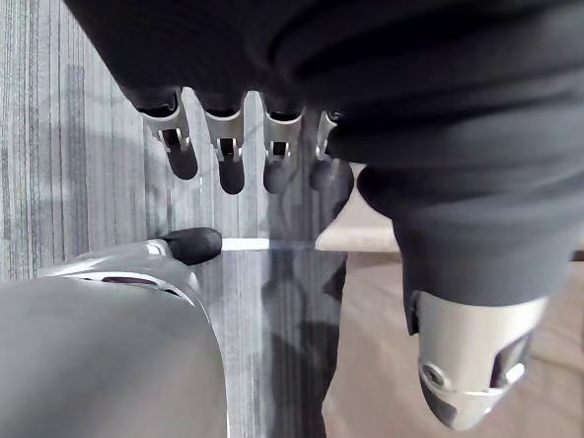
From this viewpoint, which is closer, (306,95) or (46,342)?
(306,95)

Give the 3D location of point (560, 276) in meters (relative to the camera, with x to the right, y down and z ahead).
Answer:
(0.053, 0.011, 0.059)

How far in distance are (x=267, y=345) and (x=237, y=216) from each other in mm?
281

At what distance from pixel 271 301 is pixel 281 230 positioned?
0.153 meters

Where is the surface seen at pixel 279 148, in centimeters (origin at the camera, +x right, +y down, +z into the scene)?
(-0.7, -3.9, 16.6)

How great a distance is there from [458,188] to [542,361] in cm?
31.4

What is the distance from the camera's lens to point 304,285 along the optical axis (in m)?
0.647

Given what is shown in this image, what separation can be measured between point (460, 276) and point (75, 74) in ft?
2.262

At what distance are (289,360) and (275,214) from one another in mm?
318

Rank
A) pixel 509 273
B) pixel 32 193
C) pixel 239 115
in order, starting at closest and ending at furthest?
pixel 509 273 < pixel 239 115 < pixel 32 193

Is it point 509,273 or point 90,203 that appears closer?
point 509,273

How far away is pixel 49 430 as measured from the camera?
7.8 centimetres

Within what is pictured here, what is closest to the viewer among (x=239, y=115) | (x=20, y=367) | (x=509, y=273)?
(x=509, y=273)

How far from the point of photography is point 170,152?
156 mm

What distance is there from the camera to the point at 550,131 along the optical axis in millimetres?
44

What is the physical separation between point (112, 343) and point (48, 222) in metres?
0.532

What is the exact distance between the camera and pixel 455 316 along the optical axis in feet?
0.216

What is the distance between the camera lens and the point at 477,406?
77 mm

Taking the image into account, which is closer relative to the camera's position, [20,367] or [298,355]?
[20,367]

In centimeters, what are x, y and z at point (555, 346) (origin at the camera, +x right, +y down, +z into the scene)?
(22.6, 11.0, 25.1)

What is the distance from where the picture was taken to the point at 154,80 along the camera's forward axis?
8.5cm

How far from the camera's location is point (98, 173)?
544 millimetres

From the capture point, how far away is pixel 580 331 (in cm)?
23.4
